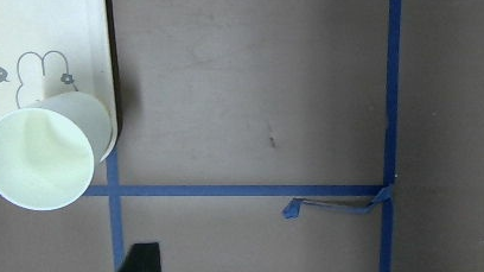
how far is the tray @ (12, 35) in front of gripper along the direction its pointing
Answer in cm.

About 29 centimeters along the axis.

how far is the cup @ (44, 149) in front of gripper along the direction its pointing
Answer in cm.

About 29 centimeters along the axis.

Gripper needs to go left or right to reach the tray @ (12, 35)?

Looks like left.

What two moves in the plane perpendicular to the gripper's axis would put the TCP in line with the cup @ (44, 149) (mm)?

Go 218 millimeters left and 52 millimeters down.

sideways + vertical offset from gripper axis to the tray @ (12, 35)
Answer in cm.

Shift 24 centimeters left and 4 centimeters up.

